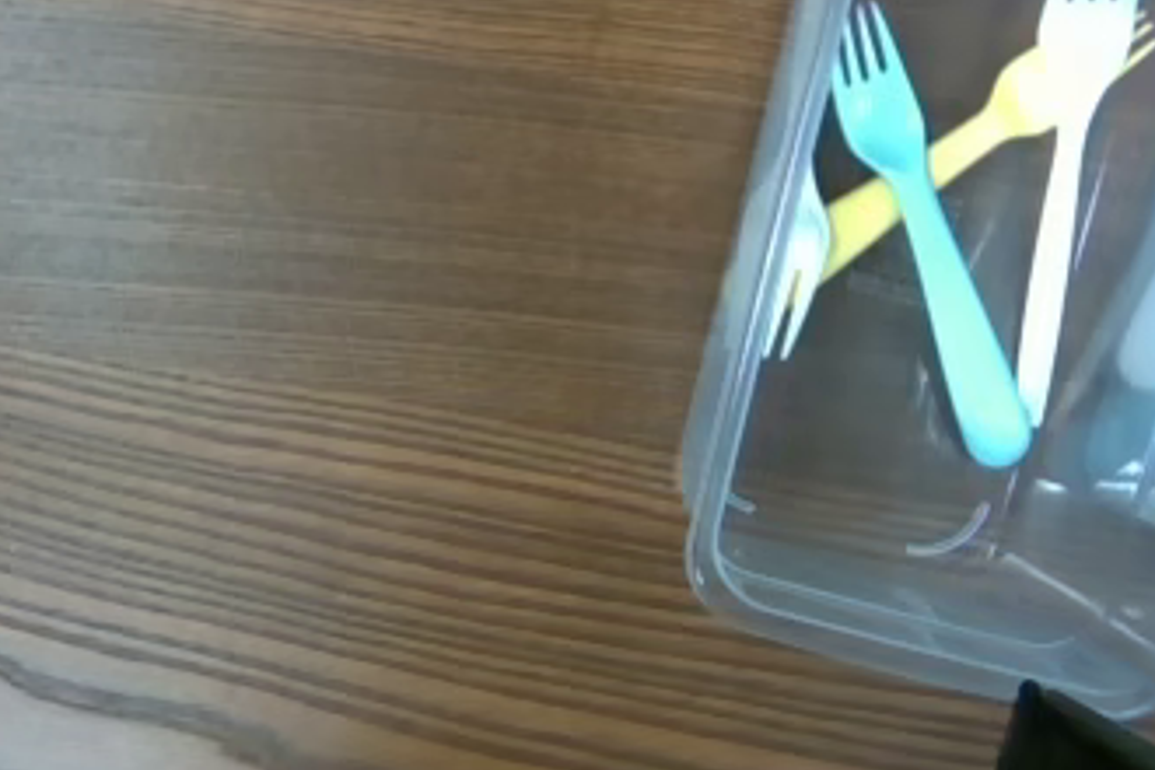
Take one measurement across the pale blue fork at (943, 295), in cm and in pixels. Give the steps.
Physical span: about 16.0 cm
Edges: (848, 25), (1004, 467)
Span in the image = sqrt((1004 - 848)^2 + (467 - 25)^2) = 469 px
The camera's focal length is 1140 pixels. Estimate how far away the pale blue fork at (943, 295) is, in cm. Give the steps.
Depth = focal length * physical span / span in the image = 1140 * 16.0 / 469 = 38.9 cm
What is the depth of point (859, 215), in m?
0.386
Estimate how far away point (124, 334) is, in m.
0.397
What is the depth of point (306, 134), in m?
0.393
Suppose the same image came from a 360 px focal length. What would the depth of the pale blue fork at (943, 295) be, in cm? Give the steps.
Depth = focal length * physical span / span in the image = 360 * 16.0 / 469 = 12.3 cm
